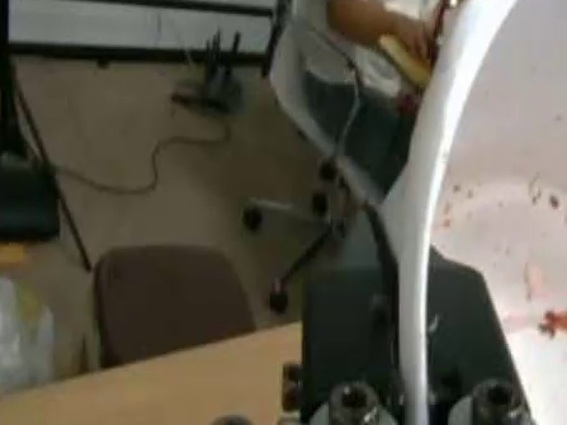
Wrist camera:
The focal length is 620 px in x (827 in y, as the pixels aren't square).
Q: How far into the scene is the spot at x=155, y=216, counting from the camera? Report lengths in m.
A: From the viewpoint of this photo, the spot at x=155, y=216 is 2.305 m away.
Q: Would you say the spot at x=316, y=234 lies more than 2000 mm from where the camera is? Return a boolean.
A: true
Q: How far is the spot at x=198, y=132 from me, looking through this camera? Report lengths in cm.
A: From the lens, the spot at x=198, y=132 is about 277.6 cm away.
